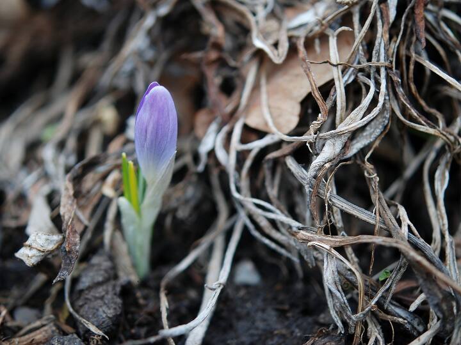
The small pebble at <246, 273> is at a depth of 23.0 cm.
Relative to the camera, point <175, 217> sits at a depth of 23.4 cm.
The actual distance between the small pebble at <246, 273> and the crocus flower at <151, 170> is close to 5.3 cm.
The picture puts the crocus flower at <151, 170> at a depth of 20.6 cm.
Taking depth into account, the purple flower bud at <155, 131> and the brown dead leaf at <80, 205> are 4.5 cm apart.
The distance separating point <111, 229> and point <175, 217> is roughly 2.4 cm.
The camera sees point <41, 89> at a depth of 30.1 cm.
